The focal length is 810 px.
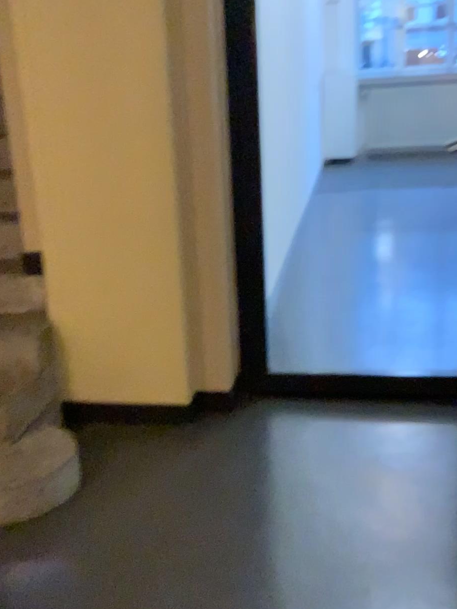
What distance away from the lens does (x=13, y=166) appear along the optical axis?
10.3 feet

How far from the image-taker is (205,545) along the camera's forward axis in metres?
2.47

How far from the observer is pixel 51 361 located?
311cm

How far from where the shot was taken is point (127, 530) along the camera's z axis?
256cm

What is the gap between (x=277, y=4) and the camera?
10.1ft

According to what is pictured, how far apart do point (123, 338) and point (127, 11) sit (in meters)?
1.22

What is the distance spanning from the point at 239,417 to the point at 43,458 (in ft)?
2.99

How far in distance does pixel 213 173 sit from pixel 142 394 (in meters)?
0.93

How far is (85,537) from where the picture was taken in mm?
2524

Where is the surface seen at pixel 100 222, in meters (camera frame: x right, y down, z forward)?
(-0.48, -0.31, 3.03)

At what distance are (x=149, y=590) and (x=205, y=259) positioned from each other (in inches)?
53.8

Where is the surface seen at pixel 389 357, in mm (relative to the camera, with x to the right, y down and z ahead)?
(718, 236, 3622)

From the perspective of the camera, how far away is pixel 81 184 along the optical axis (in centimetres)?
299

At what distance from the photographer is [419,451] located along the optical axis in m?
3.00

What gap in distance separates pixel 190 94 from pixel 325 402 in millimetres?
1388

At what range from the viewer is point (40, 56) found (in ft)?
9.55

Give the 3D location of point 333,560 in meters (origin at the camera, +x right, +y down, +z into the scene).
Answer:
(0.31, 0.75, 2.38)
